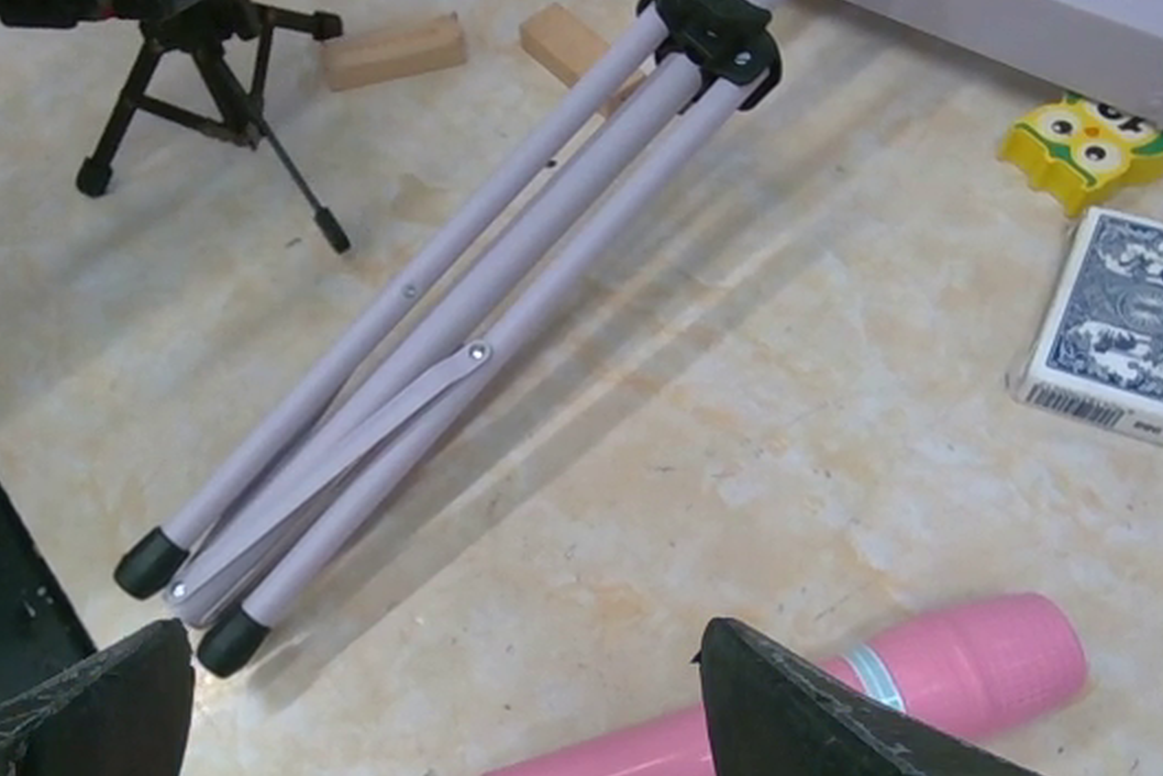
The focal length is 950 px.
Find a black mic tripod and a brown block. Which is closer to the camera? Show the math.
Black mic tripod: at (227, 16), depth ≈ 40.4 cm
Brown block: at (410, 49), depth ≈ 50.8 cm
Depths: 40.4 < 50.8
Closer: black mic tripod
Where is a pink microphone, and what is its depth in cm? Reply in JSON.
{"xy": [979, 664], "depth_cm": 30.0}
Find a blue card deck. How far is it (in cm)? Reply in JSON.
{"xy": [1126, 368], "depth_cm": 35.9}
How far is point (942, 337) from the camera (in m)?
0.40
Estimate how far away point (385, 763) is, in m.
0.36
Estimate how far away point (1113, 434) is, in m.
0.37
